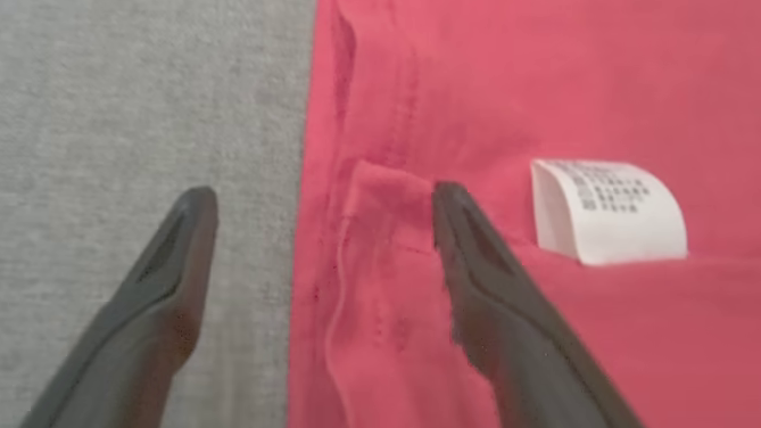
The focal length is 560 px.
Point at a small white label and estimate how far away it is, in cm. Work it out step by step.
Position in the image: (608, 212)
Endpoints: (535, 212), (680, 212)
Size in the image = 680 - 535 = 145 px
Physical size ≈ 3.0 cm
Depth = focal length · physical size / size in the image = 560 · 3.0 / 145 = 11.6 cm
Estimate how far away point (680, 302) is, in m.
0.114
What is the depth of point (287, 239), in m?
0.127
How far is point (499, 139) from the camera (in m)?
0.139
